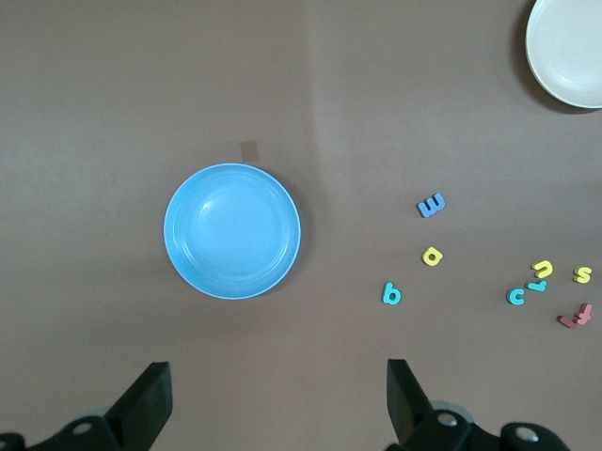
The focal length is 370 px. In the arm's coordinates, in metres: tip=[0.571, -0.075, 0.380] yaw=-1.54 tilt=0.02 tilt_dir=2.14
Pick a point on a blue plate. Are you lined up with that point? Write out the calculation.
Blue plate: pixel (232, 225)
Spot straight below the gripper: (302, 245)
Error right in the image ≈ -0.103 m
Error up in the image ≈ 0.032 m
Image right, in the arm's axes = (cos(yaw), sin(yaw)) = (cos(-1.54), sin(-1.54)) = (0.031, -1.000)
Image up, in the arm's axes = (-sin(yaw), cos(yaw)) = (1.000, 0.031)
Move = error right * image right + error up * image up = -0.103 * (0.031, -1.000) + 0.032 * (1.000, 0.031) = (0.029, 0.104) m
Goal = tip + move = (0.571, -0.075) + (0.029, 0.104) = (0.600, 0.029) m
Distance to move = sqrt(0.029^2 + 0.104^2) = 0.108 m
Lined up (within 0.02 m)? 0.108 >= 0.02, so no
